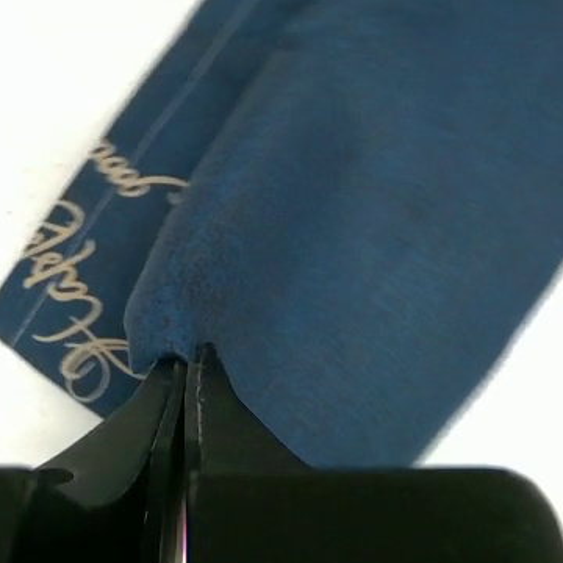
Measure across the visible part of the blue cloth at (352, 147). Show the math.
Physical span ≈ 18.2 cm
Edges: (184, 32), (549, 282)
Span in the image = √((549 − 184)² + (282 − 32)²) = 442 px
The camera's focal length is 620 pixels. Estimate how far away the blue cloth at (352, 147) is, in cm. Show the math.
Depth = focal length × physical span / span in the image = 620 × 18.2 / 442 = 25.5 cm
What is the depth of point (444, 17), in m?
0.253
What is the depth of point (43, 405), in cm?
25.5
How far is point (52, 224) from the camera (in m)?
0.258
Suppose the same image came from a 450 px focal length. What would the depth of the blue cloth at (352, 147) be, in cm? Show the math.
Depth = focal length × physical span / span in the image = 450 × 18.2 / 442 = 18.5 cm
